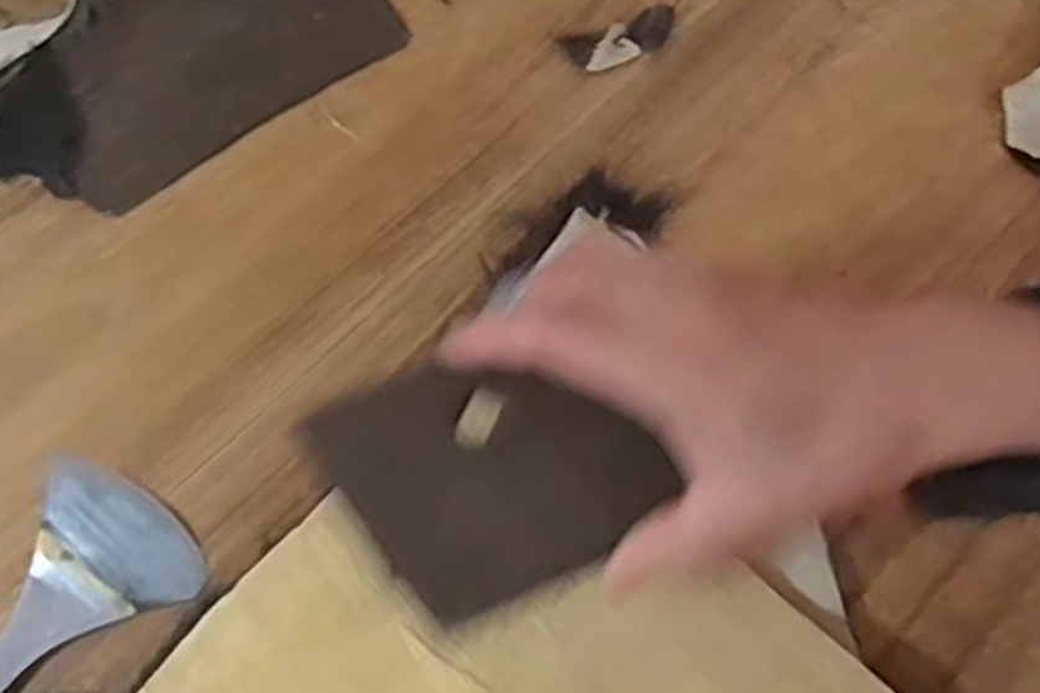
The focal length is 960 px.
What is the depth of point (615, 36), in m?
0.553
